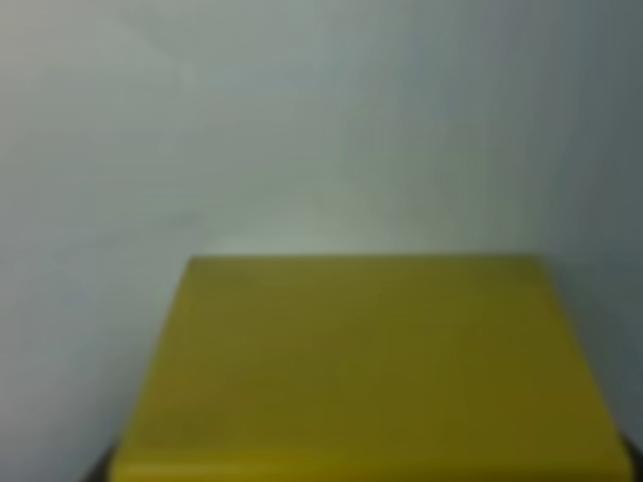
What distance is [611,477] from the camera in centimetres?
10.2

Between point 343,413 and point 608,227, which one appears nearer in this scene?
point 343,413

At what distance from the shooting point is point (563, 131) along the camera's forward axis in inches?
5.21

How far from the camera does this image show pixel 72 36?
0.13 meters

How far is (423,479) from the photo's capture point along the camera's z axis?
10.3 centimetres

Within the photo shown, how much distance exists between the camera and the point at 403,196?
13.6cm

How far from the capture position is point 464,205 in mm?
136

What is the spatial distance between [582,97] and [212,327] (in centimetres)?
5.4

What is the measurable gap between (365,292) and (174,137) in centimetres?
3.1

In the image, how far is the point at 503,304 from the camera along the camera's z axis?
128mm

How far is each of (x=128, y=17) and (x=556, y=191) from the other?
0.06 metres

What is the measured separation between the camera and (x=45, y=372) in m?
0.14

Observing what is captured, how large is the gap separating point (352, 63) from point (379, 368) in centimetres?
3.8

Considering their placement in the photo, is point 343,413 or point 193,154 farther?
point 193,154

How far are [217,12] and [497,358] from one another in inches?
2.09

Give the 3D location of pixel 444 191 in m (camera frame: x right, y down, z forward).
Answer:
(0.016, -0.006, 0.135)

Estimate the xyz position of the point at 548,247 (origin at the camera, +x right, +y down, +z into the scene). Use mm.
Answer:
(30, 1, 139)

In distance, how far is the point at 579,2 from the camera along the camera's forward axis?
0.414ft

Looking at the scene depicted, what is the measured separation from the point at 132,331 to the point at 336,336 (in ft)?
0.11

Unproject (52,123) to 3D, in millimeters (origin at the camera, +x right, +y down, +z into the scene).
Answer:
(-34, -15, 131)
